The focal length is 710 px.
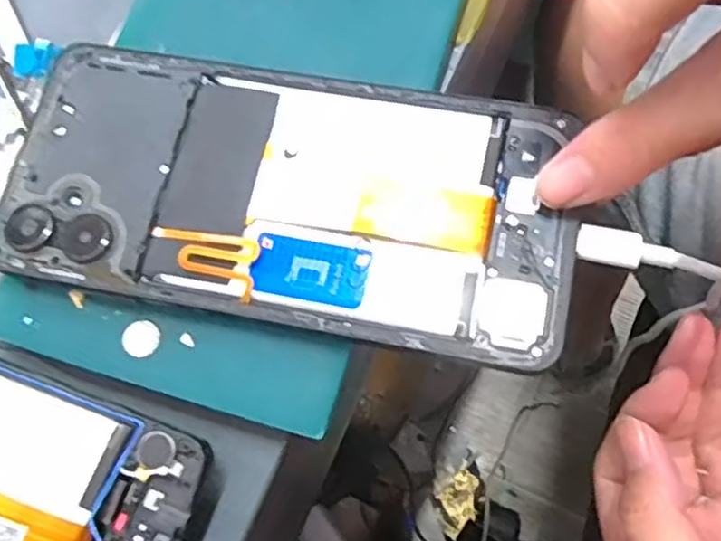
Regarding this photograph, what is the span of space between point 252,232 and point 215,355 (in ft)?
0.120

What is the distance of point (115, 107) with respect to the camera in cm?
21.9

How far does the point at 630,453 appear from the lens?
9.81 inches

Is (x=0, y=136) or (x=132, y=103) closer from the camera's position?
(x=132, y=103)

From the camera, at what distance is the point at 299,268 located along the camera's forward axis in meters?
0.198

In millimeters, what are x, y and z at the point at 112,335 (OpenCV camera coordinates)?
(-71, 18, 206)

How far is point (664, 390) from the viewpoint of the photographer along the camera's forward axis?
0.250 metres

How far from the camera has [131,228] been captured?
0.206 meters

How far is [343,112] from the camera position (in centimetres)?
21.1

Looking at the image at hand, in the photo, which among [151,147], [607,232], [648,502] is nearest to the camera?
[607,232]

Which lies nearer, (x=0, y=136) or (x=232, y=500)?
(x=232, y=500)

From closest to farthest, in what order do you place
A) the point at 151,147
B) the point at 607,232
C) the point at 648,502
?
the point at 607,232 → the point at 151,147 → the point at 648,502

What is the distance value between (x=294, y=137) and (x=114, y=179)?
55 mm

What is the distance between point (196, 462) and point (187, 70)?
0.117 meters

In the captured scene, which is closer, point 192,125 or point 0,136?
point 192,125

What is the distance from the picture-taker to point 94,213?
208 millimetres

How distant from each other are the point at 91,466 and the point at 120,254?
2.26 inches

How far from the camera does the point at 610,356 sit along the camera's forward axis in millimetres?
867

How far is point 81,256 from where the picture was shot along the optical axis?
20.4 centimetres

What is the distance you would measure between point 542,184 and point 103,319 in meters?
0.130

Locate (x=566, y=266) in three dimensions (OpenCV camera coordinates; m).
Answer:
(0.056, -0.001, 0.190)

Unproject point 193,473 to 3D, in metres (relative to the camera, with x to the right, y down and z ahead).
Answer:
(-0.044, 0.053, 0.189)

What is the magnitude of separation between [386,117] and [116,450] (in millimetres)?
119
